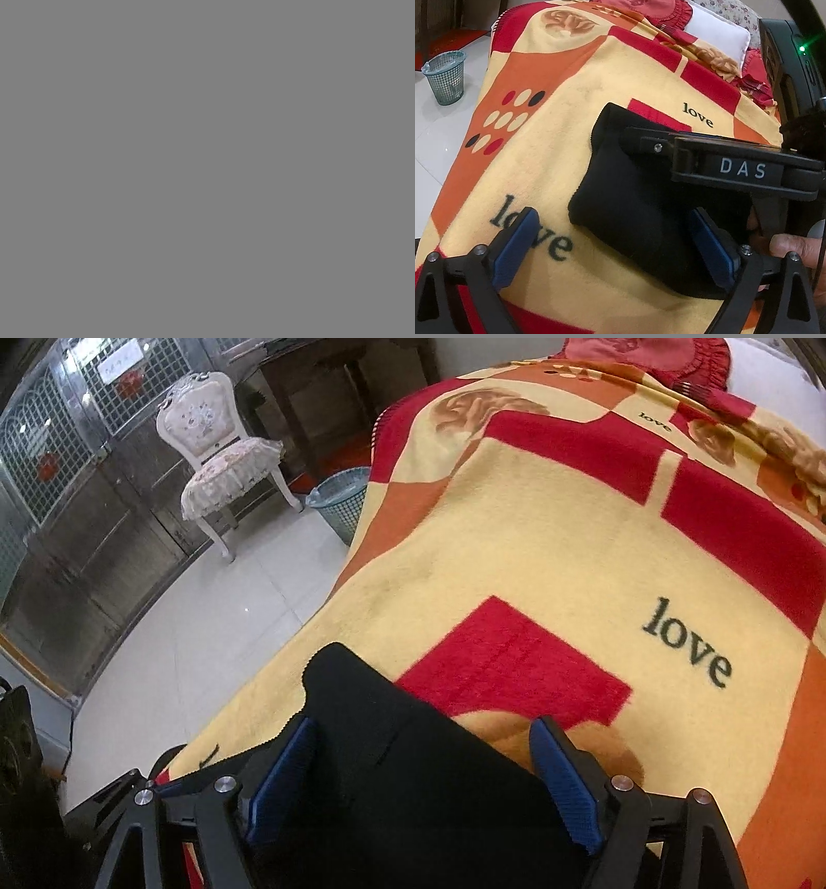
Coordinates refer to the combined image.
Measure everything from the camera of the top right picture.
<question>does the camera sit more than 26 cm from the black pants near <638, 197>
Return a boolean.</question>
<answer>False</answer>
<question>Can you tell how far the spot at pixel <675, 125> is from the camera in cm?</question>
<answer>22.9 cm.</answer>
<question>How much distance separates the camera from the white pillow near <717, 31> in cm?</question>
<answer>60.7 cm.</answer>
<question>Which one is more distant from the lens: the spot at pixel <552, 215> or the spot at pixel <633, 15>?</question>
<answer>The spot at pixel <633, 15>.</answer>
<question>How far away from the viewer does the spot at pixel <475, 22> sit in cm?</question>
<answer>107.6 cm.</answer>
